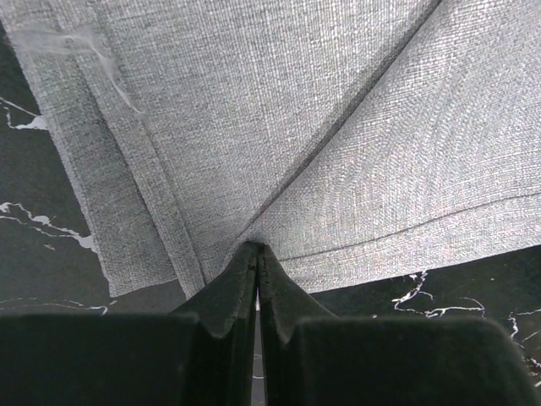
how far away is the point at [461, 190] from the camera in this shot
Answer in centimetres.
around 14.8 centimetres
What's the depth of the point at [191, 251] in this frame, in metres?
around 0.138 metres
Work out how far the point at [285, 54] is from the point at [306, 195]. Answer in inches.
around 2.0 inches
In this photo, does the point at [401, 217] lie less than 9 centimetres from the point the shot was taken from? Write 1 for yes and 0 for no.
0
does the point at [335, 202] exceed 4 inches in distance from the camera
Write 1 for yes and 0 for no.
1
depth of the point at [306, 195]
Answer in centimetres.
around 13.5 centimetres
